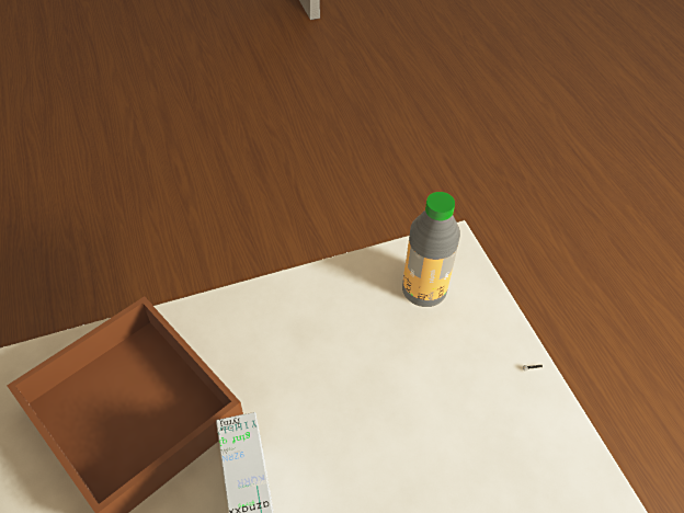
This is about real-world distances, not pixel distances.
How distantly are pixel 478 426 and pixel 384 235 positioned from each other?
981mm

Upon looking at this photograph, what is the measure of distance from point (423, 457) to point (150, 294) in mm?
1009

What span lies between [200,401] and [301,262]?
898mm

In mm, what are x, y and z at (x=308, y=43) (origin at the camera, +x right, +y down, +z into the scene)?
(-106, -679, 2171)

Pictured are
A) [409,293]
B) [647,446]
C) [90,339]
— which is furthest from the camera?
[647,446]

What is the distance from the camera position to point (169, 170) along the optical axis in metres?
1.810

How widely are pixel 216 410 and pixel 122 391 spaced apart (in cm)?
10.8

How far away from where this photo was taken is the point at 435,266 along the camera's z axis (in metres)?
0.762

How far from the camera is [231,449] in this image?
620 mm

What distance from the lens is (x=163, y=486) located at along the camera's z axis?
2.249ft

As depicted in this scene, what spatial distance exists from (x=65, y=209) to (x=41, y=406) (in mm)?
1088

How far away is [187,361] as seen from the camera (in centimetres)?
75.7

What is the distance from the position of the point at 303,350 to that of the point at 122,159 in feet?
4.062

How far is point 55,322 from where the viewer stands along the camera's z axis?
1.510 metres

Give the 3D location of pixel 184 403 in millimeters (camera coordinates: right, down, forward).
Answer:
(-171, 160, 738)

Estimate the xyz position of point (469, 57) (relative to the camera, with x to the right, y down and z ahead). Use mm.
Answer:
(400, -624, 2136)

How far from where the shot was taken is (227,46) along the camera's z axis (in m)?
2.155

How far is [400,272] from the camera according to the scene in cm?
85.7

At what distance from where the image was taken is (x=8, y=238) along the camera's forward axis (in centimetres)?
165.8

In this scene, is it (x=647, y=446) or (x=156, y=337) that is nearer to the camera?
(x=156, y=337)

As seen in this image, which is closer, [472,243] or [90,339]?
[90,339]

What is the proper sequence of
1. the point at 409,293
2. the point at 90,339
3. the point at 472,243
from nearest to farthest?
the point at 90,339
the point at 409,293
the point at 472,243

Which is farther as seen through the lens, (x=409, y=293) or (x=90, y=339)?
(x=409, y=293)
